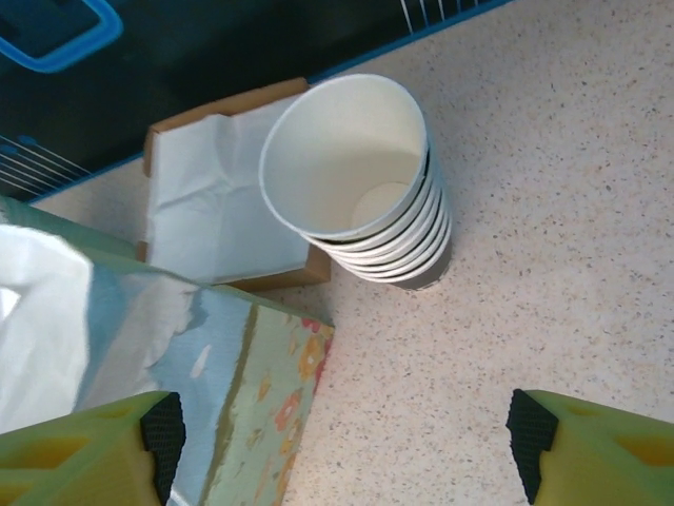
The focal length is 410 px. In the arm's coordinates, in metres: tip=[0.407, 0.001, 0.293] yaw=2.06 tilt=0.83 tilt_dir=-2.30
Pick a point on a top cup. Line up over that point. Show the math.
Top cup: pixel (342, 158)
Going straight down, the gripper lands at: (461, 392)
Gap right in the picture ≈ -0.043 m
Gap up in the picture ≈ 0.138 m
Picture right, in the arm's axes = (cos(yaw), sin(yaw)) = (cos(2.06), sin(2.06)) = (-0.470, 0.883)
Picture up, in the arm's axes = (-sin(yaw), cos(yaw)) = (-0.883, -0.470)
Move = gap right * picture right + gap up * picture up = -0.043 * (-0.470, 0.883) + 0.138 * (-0.883, -0.470) = (-0.102, -0.103) m
Goal = tip + move = (0.407, 0.001) + (-0.102, -0.103) = (0.305, -0.102) m
Distance to move = sqrt((-0.102)^2 + (-0.103)^2) = 0.145 m
Lined up to begin with (within 0.02 m)? 0.145 >= 0.02, so no
